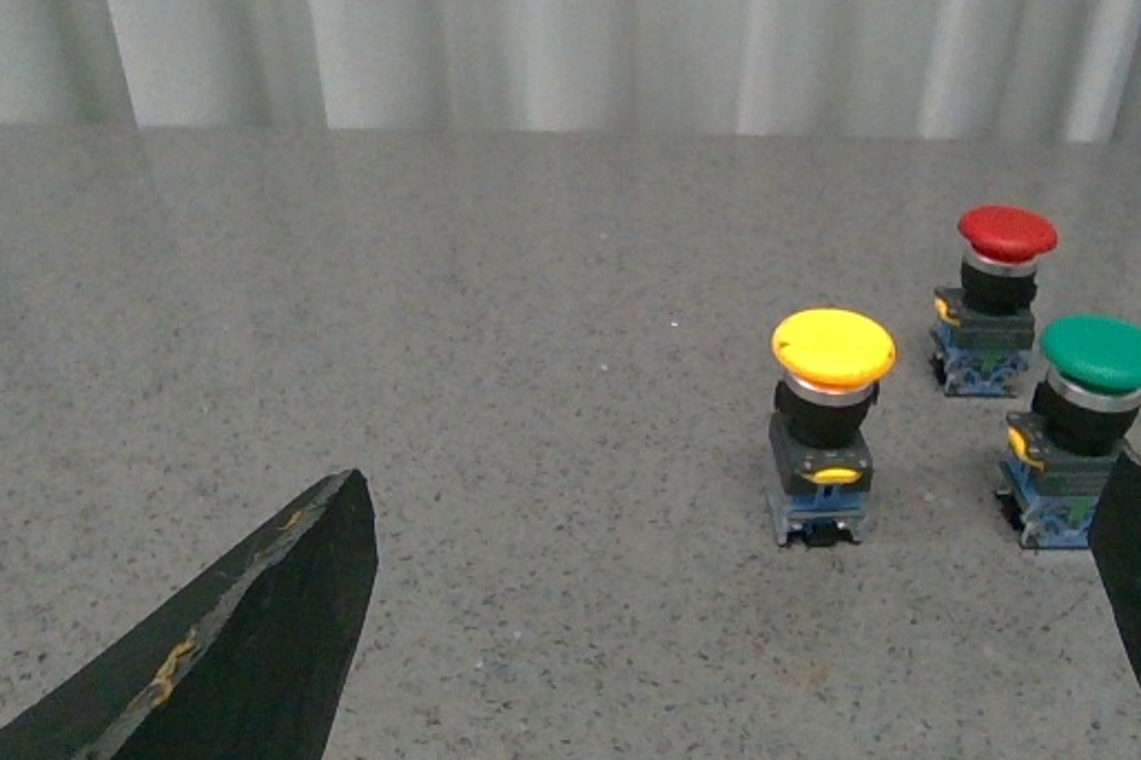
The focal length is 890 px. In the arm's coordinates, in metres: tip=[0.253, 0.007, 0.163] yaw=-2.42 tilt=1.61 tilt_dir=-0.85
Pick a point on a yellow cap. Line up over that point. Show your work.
Yellow cap: at (825, 346)
Where the gripper would land: below the image
Gap right in the image ≈ 0.051 m
Gap up in the image ≈ 0.159 m
Image right, in the arm's axes = (cos(yaw), sin(yaw)) = (cos(-2.42), sin(-2.42)) = (-0.751, -0.661)
Image up, in the arm's axes = (-sin(yaw), cos(yaw)) = (0.661, -0.751)
Move = gap right * image right + gap up * image up = 0.051 * (-0.751, -0.661) + 0.159 * (0.661, -0.751) = (0.067, -0.153) m
Target = tip + move = (0.253, 0.007) + (0.067, -0.153) = (0.320, -0.146) m
Length of the move = sqrt(0.067^2 + (-0.153)^2) = 0.167 m
Lined up before the move (within 0.02 m)? 0.167 >= 0.02, so no
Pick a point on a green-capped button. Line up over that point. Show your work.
Green-capped button: at (1100, 353)
Where the gripper would land: below the image
Gap right in the image ≈ 0.138 m
Gap up in the image ≈ 0.158 m
Image right, in the arm's axes = (cos(yaw), sin(yaw)) = (cos(-2.42), sin(-2.42)) = (-0.751, -0.661)
Image up, in the arm's axes = (-sin(yaw), cos(yaw)) = (0.661, -0.751)
Move = gap right * image right + gap up * image up = 0.138 * (-0.751, -0.661) + 0.158 * (0.661, -0.751) = (0.001, -0.210) m
Target = tip + move = (0.253, 0.007) + (0.001, -0.210) = (0.254, -0.203) m
Length of the move = sqrt(0.001^2 + (-0.210)^2) = 0.210 m
Lined up before the move (within 0.02 m)? 0.210 >= 0.02, so no
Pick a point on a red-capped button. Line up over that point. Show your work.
Red-capped button: at (1006, 235)
Where the gripper would land: below the image
Gap right in the image ≈ 0.140 m
Gap up in the image ≈ 0.243 m
Image right, in the arm's axes = (cos(yaw), sin(yaw)) = (cos(-2.42), sin(-2.42)) = (-0.751, -0.661)
Image up, in the arm's axes = (-sin(yaw), cos(yaw)) = (0.661, -0.751)
Move = gap right * image right + gap up * image up = 0.140 * (-0.751, -0.661) + 0.243 * (0.661, -0.751) = (0.055, -0.275) m
Target = tip + move = (0.253, 0.007) + (0.055, -0.275) = (0.308, -0.268) m
Length of the move = sqrt(0.055^2 + (-0.275)^2) = 0.280 m
Lined up before the move (within 0.02 m)? 0.280 >= 0.02, so no
